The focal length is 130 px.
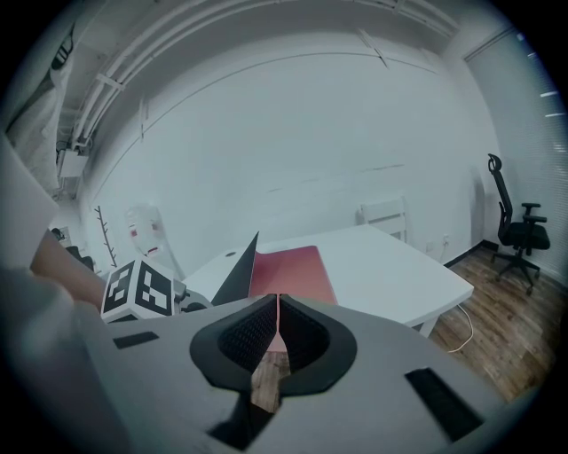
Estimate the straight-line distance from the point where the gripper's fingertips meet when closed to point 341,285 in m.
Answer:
0.24

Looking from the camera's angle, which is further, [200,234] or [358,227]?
[200,234]

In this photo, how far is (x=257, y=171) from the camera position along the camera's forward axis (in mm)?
832

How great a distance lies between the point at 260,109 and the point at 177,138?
725 millimetres

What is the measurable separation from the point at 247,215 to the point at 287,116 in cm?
72.0

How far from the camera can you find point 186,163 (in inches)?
33.78

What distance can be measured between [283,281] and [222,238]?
29.35 inches

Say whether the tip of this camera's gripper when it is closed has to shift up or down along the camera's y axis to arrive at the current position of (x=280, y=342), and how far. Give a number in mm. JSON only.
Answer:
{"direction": "down", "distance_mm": 133}

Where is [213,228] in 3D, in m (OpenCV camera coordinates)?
(-0.523, 0.007, 0.939)

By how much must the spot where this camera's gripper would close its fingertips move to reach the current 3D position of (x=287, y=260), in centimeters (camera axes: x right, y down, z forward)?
(2.5, 6.9, 38.2)

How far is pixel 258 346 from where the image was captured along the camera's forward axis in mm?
74

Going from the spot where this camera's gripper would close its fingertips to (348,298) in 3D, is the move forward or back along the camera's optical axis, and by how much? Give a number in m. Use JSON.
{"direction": "forward", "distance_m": 0.131}

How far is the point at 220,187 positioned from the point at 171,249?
78.1 centimetres

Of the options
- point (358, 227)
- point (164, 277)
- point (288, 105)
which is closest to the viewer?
point (164, 277)

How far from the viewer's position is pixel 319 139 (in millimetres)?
754

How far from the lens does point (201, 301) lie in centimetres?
20.5

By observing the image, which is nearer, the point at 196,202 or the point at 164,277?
the point at 164,277

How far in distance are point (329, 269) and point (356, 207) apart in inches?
24.35

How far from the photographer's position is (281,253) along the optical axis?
57.3cm

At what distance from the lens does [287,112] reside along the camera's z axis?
73.1 centimetres

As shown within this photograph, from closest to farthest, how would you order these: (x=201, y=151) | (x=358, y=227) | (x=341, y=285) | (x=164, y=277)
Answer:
(x=164, y=277)
(x=341, y=285)
(x=358, y=227)
(x=201, y=151)

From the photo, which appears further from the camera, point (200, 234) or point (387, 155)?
point (200, 234)

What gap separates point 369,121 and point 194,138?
1283mm

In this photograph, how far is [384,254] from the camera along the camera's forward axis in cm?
34.5

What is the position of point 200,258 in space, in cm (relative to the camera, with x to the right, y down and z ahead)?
(-69.5, 26.1, 100.5)

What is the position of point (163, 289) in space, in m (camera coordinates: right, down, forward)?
(-0.142, 0.074, 0.120)

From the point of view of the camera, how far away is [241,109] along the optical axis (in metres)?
0.75
